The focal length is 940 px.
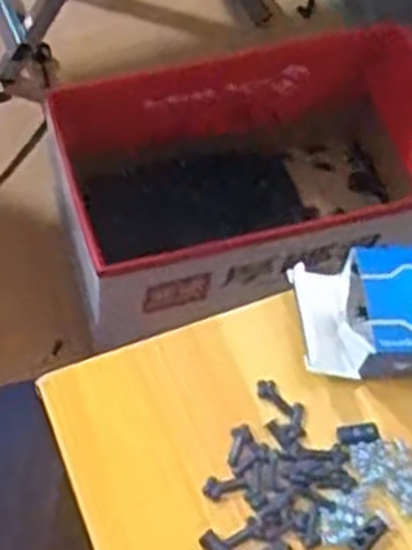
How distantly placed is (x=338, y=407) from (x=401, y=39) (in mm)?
629

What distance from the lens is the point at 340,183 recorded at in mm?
1113

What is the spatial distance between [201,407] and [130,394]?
34 millimetres

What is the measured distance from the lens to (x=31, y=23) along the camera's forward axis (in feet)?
3.64

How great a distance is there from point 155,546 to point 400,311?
0.507ft

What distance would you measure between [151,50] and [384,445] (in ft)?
2.82

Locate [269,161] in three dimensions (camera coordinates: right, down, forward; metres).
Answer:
(0.072, -0.132, 1.087)

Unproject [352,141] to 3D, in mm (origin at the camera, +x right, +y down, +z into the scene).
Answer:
(166, -154, 1081)

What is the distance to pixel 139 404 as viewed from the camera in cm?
45.4

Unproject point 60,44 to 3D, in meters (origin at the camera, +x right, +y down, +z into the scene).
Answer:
(-0.188, -0.301, 1.187)

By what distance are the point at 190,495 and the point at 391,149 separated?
28.66 inches

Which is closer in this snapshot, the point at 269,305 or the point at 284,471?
the point at 284,471

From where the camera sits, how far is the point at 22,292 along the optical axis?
115.4cm

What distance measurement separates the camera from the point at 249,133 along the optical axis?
1056mm

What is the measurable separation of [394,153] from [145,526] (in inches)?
29.43

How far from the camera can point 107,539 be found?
428 millimetres

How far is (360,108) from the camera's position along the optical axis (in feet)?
3.46

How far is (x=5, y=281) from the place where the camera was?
114.4 cm

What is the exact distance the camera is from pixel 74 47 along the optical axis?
1.19 m
